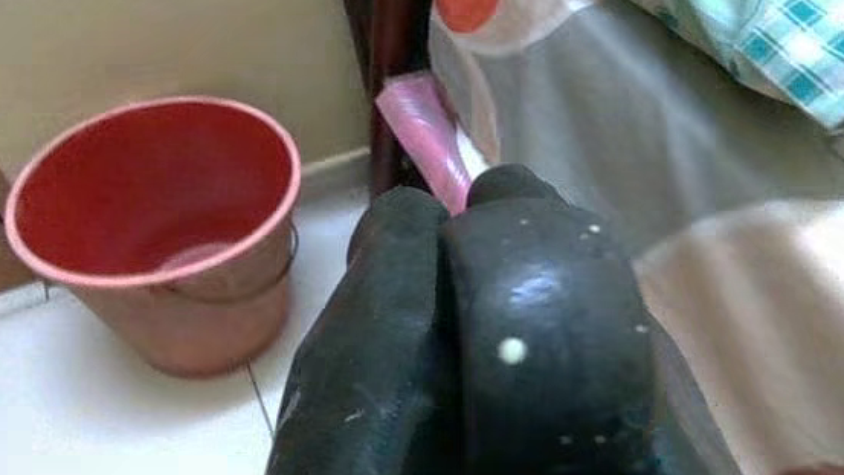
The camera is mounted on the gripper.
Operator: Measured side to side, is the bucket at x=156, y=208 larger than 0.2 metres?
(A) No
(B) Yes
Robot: (B)
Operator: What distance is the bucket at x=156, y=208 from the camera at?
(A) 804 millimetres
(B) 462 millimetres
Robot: (A)
